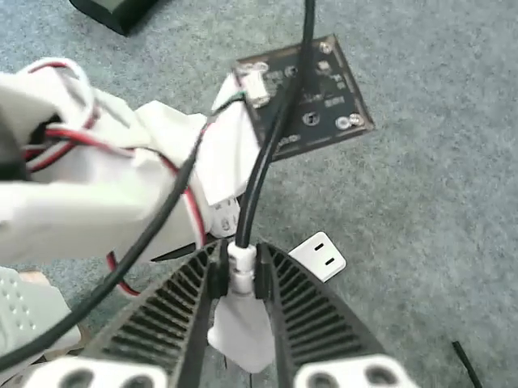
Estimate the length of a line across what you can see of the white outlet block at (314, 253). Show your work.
True span ≈ 3.3 cm
Edges: (305, 240), (332, 277)
Span in the image = sqrt((332 - 305)^2 + (277 - 240)^2) = 46 px
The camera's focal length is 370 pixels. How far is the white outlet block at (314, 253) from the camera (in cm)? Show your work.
Distance = focal length * true span / span in the image = 370 * 3.3 / 46 = 26.5 cm
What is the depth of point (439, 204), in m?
0.303
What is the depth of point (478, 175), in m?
0.308
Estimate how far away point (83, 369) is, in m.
0.071
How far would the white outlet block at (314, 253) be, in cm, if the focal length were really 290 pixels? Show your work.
Distance = focal length * true span / span in the image = 290 * 3.3 / 46 = 20.8 cm
